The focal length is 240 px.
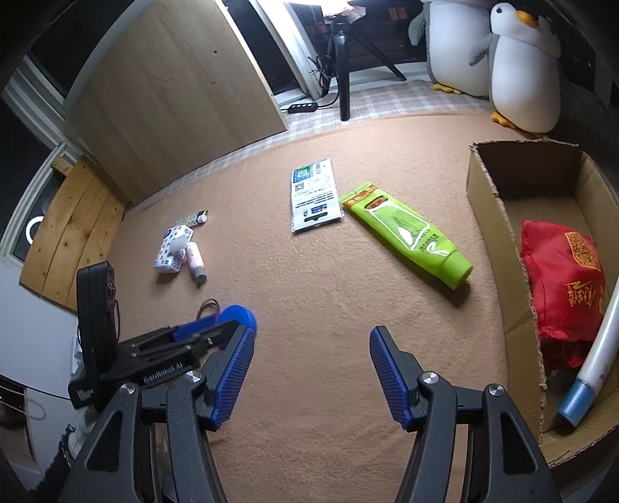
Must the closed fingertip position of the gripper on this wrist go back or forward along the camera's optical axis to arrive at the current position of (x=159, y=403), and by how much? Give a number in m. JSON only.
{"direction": "back", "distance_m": 0.069}

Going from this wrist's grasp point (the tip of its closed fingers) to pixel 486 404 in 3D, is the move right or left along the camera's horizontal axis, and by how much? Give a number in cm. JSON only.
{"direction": "right", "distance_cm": 5.9}

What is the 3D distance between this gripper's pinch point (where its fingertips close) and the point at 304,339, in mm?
90

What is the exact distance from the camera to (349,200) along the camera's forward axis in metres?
0.254

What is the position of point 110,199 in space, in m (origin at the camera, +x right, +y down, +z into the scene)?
(-0.663, -0.230, 0.560)

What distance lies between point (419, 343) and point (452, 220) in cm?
12.3

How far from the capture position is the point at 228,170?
1.308 ft

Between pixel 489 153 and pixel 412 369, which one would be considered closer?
pixel 412 369

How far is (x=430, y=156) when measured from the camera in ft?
0.801

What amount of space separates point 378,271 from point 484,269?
0.102 metres

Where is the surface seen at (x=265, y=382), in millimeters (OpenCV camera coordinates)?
(-44, 110, 209)

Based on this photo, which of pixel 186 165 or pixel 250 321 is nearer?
pixel 250 321

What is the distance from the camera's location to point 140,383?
122 millimetres

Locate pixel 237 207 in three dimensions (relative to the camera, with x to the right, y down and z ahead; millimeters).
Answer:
(-110, -91, 338)

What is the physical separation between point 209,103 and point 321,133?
232 mm

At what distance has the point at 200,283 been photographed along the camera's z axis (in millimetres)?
302

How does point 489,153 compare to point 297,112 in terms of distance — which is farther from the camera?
point 297,112

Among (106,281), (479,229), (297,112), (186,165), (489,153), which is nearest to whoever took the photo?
(106,281)

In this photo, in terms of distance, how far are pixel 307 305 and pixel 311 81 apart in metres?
0.435

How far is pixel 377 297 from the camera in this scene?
0.671ft

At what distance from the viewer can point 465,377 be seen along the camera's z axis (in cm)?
14.6

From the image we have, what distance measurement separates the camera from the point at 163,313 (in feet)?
1.022

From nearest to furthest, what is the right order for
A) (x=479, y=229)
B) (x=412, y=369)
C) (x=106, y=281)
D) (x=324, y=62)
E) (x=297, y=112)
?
(x=412, y=369)
(x=106, y=281)
(x=479, y=229)
(x=324, y=62)
(x=297, y=112)

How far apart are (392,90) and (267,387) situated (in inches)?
20.13

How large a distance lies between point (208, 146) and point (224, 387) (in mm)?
502

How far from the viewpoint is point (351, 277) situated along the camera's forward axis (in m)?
0.222

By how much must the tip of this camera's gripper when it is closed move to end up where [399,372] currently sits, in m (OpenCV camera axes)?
(0.032, 0.002, -0.051)
